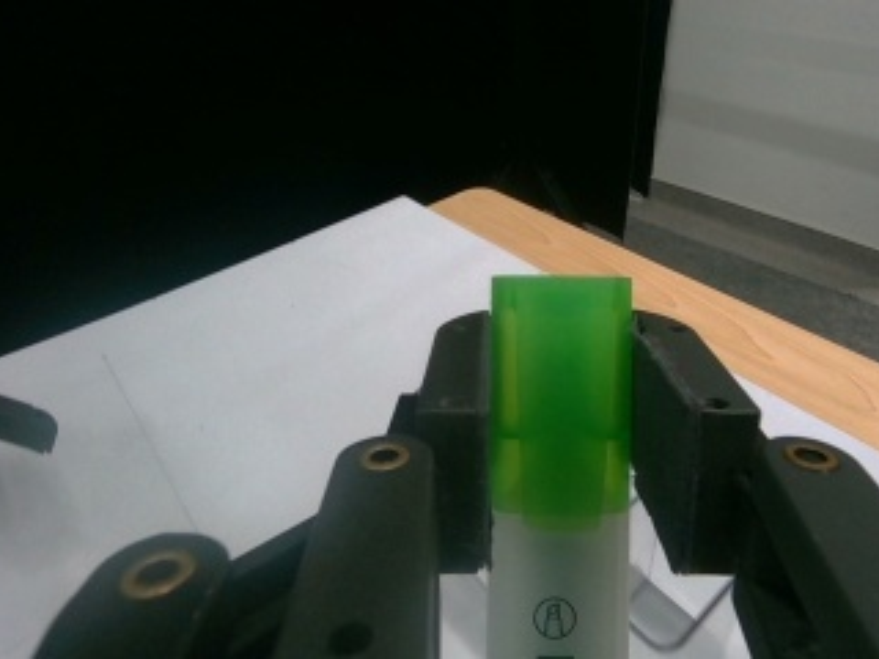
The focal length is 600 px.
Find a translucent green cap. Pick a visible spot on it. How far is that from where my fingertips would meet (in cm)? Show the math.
Where the fingertips would meet: pixel (554, 363), depth ≈ 11.2 cm
Translucent green cap: pixel (561, 344), depth ≈ 9.2 cm
Forward = object depth - fingertip depth = 9.2 - 11.2 = -2.0 cm
Right of the fingertips ≈ 0.0 cm
Down from the fingertips ≈ -0.4 cm
Distance = √(forward² + right² + down²) = √((-2.0)² + 0.0² + (-0.4)²) = 2.0 cm
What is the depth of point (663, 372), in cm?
8.4
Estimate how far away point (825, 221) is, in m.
1.66
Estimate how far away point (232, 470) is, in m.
0.34
